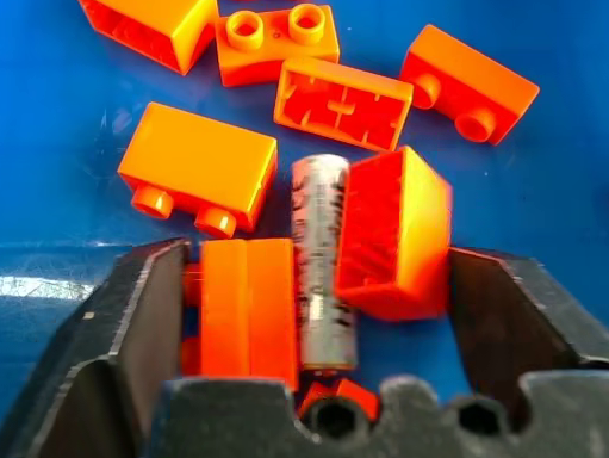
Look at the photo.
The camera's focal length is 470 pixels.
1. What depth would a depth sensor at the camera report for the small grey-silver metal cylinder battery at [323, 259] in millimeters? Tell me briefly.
Roughly 96 millimeters from the viewpoint.
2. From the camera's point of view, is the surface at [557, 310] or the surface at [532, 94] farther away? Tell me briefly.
The surface at [532, 94].
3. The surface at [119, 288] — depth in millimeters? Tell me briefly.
Maybe 73 millimeters.
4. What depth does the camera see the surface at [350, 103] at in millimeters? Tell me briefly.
Roughly 112 millimeters from the viewpoint.
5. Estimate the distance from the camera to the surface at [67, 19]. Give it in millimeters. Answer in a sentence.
The depth is 126 millimeters.
